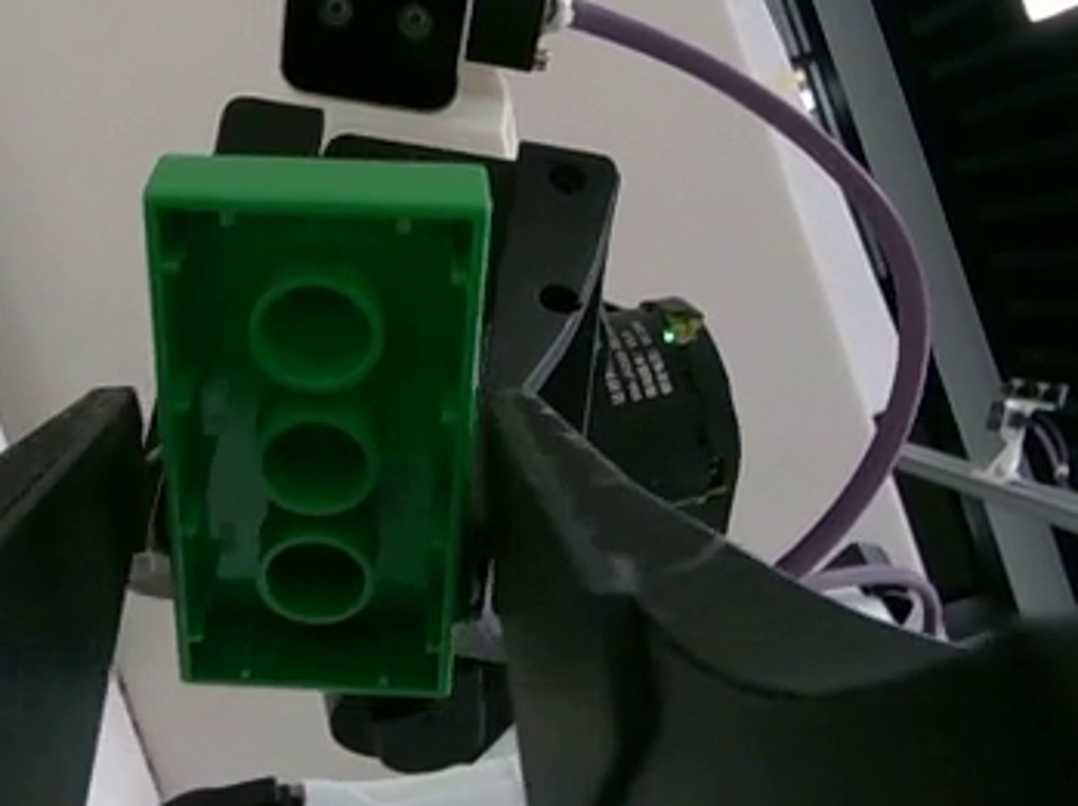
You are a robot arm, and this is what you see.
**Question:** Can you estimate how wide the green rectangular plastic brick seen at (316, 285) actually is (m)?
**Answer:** About 0.032 metres.

